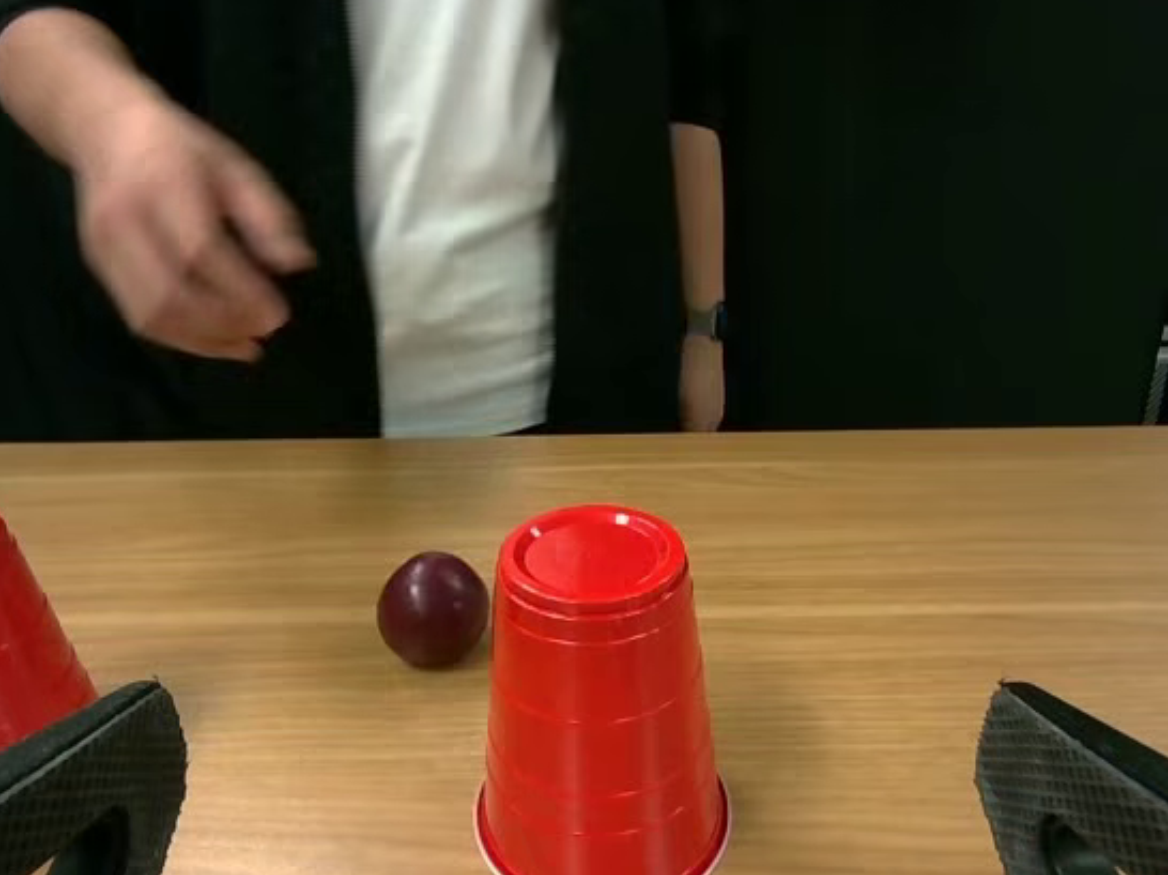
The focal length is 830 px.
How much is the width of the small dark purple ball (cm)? 5.2cm.
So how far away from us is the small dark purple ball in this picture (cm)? 37.4cm.
